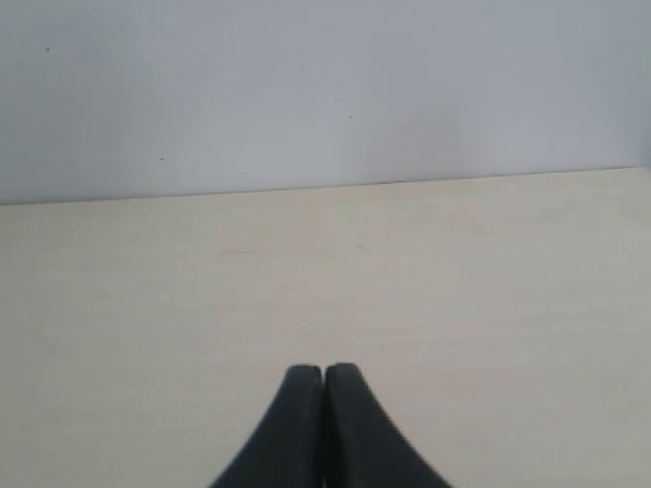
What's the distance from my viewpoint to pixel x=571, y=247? 55.5 cm.
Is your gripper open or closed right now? My gripper is closed, or very nearly so, with its two dark fingers together.
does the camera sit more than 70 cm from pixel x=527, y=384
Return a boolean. False
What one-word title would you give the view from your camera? Emptiness
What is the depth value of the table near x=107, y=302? 50.5 cm.
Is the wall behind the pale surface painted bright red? No, it's a pale bluish grey.
